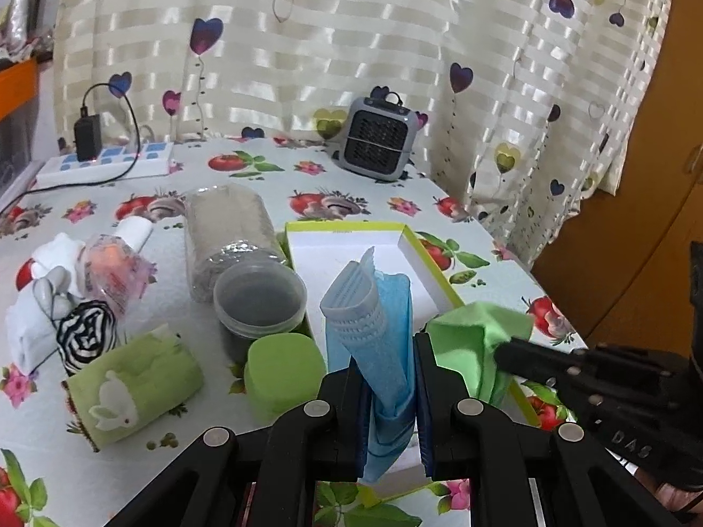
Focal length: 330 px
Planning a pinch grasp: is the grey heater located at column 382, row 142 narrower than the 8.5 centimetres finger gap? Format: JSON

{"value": false}

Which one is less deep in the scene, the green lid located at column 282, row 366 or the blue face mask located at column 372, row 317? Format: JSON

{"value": "blue face mask"}

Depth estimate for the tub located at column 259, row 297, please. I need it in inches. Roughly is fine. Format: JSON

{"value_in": 9}

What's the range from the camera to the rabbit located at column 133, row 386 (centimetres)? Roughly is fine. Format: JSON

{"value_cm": 16}

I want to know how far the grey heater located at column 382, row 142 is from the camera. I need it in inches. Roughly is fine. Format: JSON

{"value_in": 20}

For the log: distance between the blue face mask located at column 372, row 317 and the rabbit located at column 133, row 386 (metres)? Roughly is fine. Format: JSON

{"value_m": 0.20}

